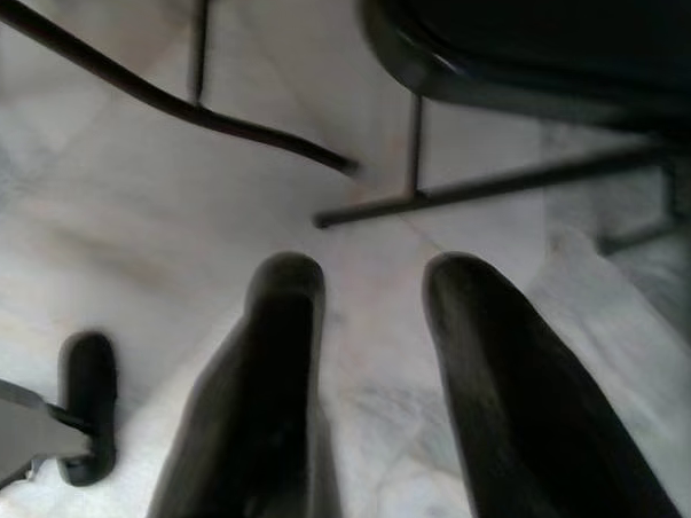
(1) What's the straight distance from the surface at (x=474, y=285) over to the floor at (x=111, y=189)? Answer in cm. No need to be exact.
Solution: 65 centimeters.
(2) What's the straight distance from the surface at (x=387, y=130) over to the surface at (x=324, y=142)? Answer in cm. No need to be exact.
Solution: 9 centimeters.
(3) What's the straight distance from the surface at (x=219, y=269) over to the surface at (x=95, y=165)? Answer in cm. No need to be exact.
Solution: 23 centimeters.
(4) What's the straight distance from the surface at (x=126, y=219) over to the surface at (x=161, y=391)? Answer in cm. No need to be exact.
Solution: 24 centimeters.
(5) Of the two, the floor at (x=111, y=189) and the surface at (x=474, y=285), which is closest to the camera?
Solution: The surface at (x=474, y=285).
(6) i need the depth for the surface at (x=126, y=219)
Answer in cm. No need to be exact.
Solution: 63 centimeters.
